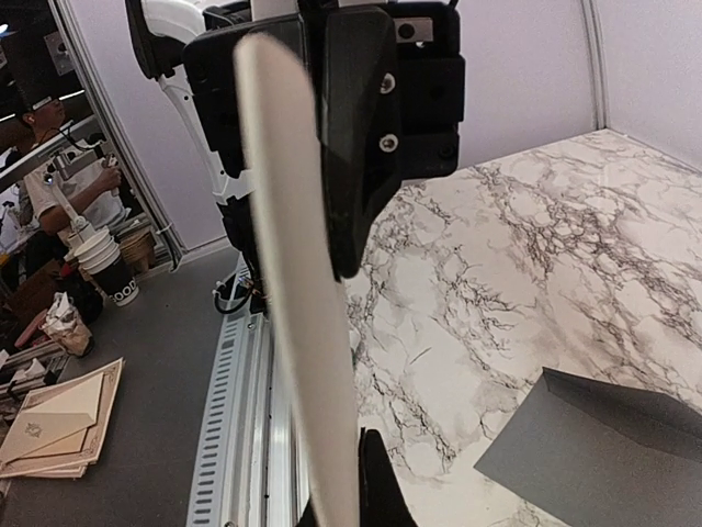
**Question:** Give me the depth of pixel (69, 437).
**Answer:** About 38.4 centimetres.

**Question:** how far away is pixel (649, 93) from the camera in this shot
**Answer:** Somewhere near 52.4 centimetres.

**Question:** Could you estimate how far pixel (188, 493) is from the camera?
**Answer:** Estimated at 30.3 centimetres.

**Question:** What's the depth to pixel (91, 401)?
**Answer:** The depth is 43.9 centimetres.

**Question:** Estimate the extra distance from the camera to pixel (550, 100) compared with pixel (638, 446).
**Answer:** Something like 49.0 centimetres.

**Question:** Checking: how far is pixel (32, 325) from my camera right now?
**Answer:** About 201.1 centimetres from the camera.

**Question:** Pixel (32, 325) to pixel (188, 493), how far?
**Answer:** Looks like 265.5 centimetres.

